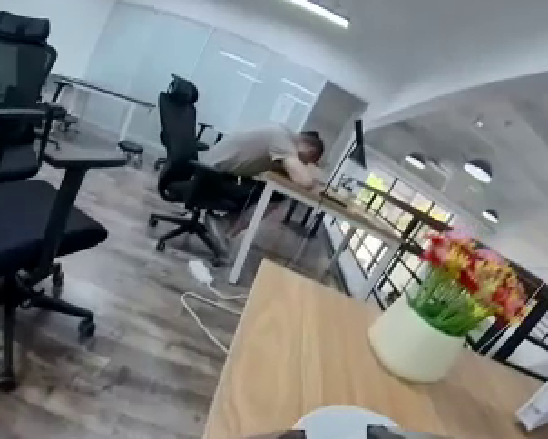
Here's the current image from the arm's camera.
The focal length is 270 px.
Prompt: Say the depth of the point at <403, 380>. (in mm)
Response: 279

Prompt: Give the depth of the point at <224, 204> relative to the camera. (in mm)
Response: 1879

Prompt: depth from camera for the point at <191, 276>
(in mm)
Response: 1755

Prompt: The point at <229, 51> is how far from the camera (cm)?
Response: 481.5

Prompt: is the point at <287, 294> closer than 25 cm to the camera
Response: No

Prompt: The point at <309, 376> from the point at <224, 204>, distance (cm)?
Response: 169.8

